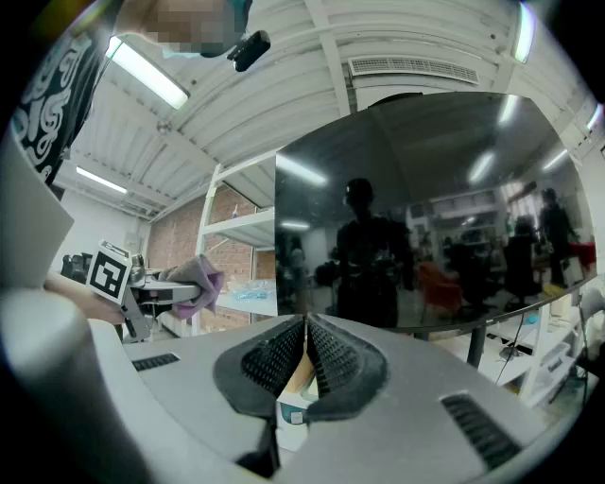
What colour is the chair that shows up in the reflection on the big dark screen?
The reflected chair is orange-red.
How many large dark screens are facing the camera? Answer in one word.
One
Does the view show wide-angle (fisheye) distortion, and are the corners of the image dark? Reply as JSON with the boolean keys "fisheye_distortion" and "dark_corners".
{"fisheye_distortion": true, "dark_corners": true}
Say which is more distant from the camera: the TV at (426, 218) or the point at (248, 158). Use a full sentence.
Of the pair the TV at (426, 218) and the point at (248, 158), the one farther out is the point at (248, 158).
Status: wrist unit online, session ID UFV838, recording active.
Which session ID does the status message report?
Session ID UFV838
